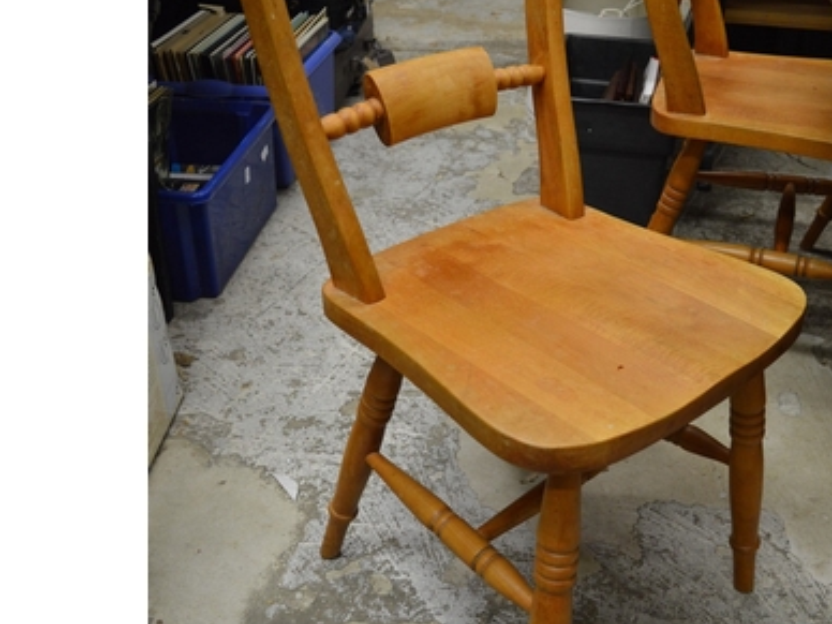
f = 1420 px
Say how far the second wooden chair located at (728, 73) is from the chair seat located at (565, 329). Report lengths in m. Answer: Around 0.76 m.
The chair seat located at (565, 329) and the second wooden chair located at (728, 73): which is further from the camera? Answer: The second wooden chair sits farther back.
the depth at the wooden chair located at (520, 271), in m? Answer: It's roughly 1.44 m from the lens.
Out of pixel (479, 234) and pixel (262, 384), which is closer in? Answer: Pixel (479, 234) is closer.
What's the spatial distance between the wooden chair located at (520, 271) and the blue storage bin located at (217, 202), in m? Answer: My estimate is 0.83 m.
